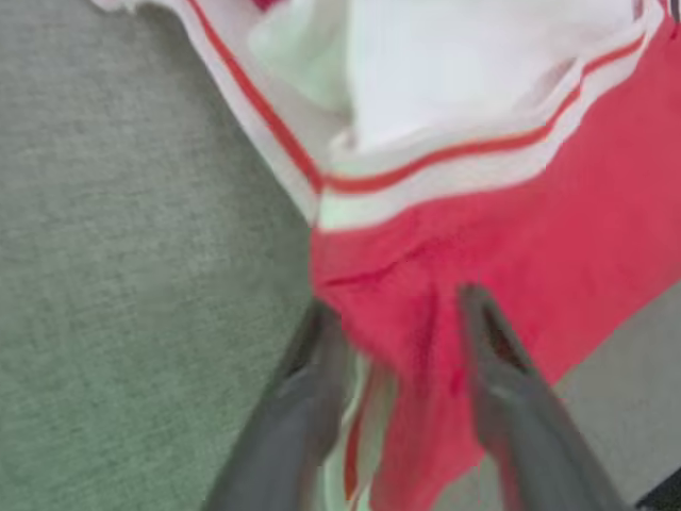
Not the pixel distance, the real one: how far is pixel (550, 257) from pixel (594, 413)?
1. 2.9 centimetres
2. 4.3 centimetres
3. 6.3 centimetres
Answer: 3
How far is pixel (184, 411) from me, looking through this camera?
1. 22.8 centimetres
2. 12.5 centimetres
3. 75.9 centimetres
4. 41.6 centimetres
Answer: 2
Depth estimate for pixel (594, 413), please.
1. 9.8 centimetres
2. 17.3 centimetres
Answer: 2
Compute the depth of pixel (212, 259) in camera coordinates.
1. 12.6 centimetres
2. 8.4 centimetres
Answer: 1
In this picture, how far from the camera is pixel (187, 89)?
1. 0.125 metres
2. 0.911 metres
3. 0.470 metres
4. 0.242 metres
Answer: 1
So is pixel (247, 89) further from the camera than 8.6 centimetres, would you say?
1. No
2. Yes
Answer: 2
